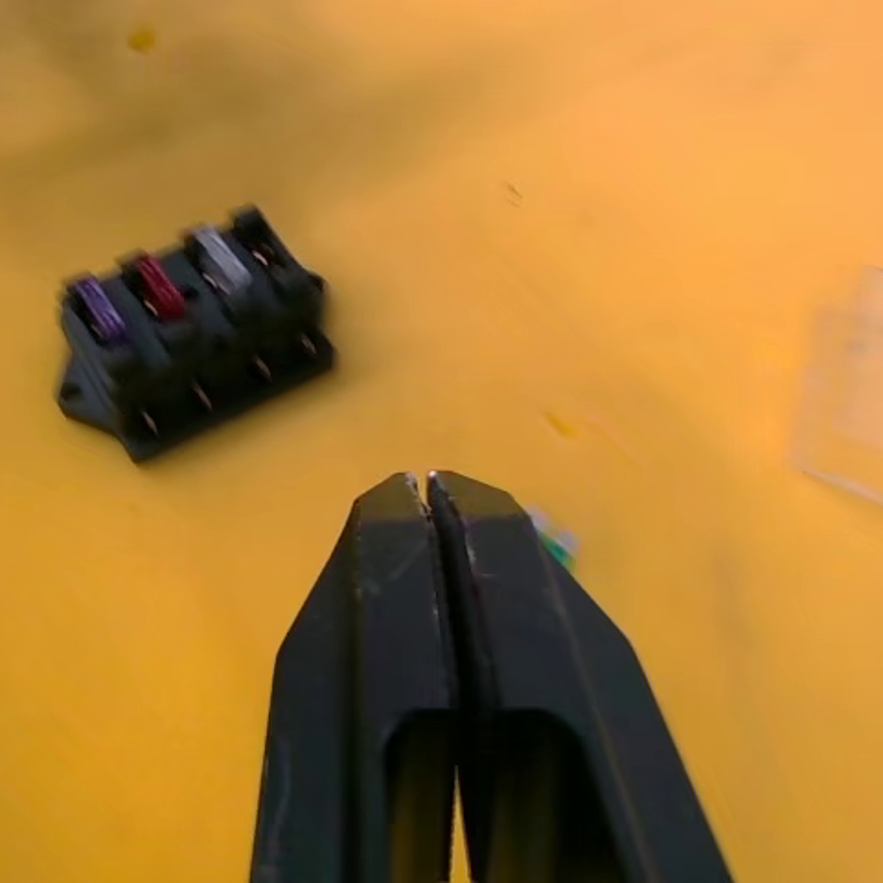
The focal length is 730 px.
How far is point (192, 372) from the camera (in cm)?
18.7
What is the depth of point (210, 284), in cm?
19.1
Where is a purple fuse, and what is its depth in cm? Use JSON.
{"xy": [109, 326], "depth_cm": 17.6}
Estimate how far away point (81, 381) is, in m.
0.197
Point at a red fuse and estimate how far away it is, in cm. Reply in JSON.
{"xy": [162, 295], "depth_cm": 18.1}
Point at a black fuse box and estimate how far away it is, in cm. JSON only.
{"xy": [183, 339], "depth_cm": 17.9}
